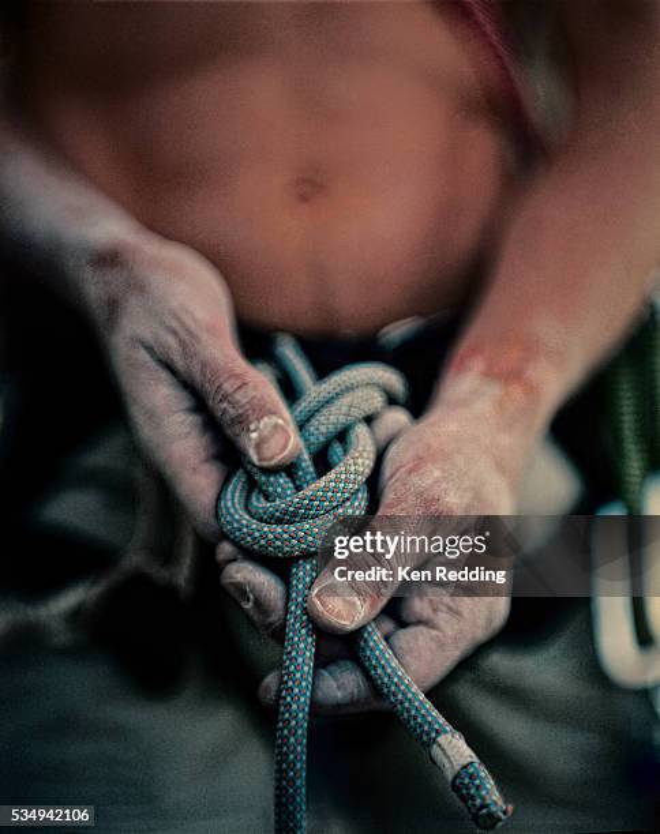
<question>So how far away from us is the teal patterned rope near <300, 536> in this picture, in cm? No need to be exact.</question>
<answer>Somewhere near 37 cm.</answer>
